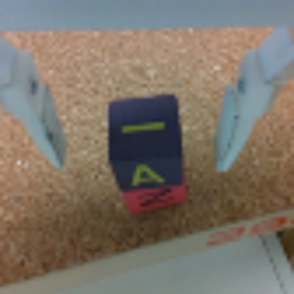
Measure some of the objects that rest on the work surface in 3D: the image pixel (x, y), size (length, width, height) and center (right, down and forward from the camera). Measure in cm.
red letter block: [138, 201], [3.6, 0.4, 3.0], [0.5, 3.1, 21.7] cm

